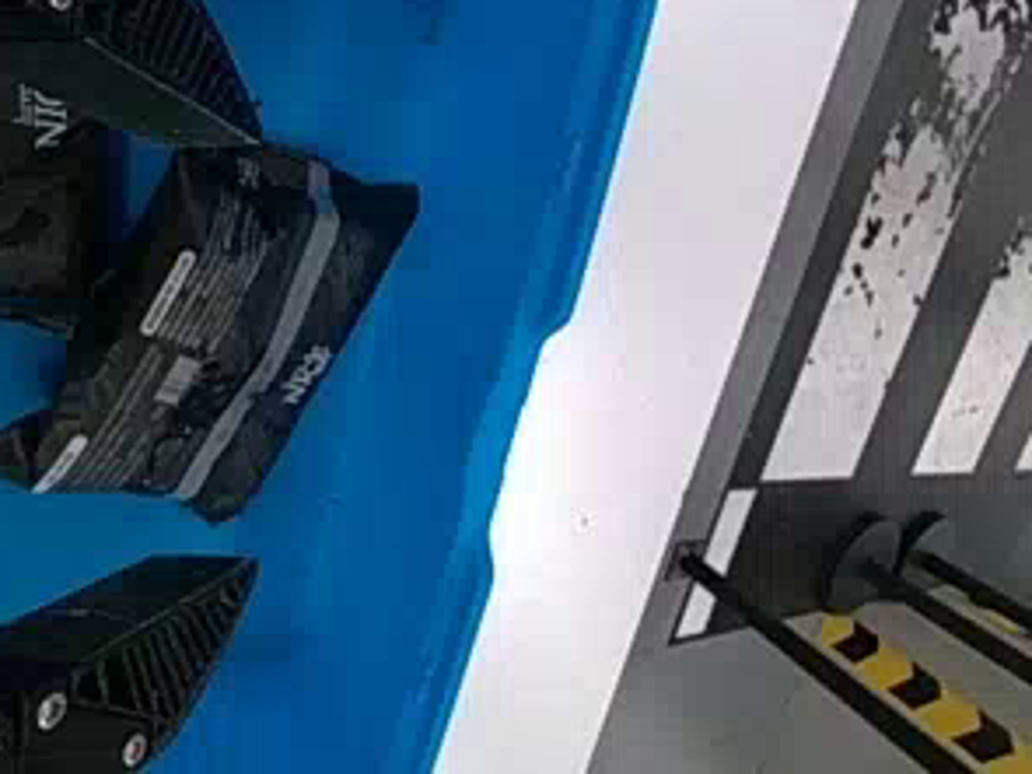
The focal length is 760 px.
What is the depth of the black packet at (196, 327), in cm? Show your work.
Real span ≈ 11.4 cm
Endpoints: (100, 493), (296, 158)
Span in the image = √((296 − 100)² + (493 − 158)²) = 388 px
Depth = focal length × real span / span in the image = 760 × 11.4 / 388 = 22.3 cm
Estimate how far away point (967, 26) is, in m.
1.64
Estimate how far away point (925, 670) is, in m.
2.09
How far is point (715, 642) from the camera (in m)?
1.99
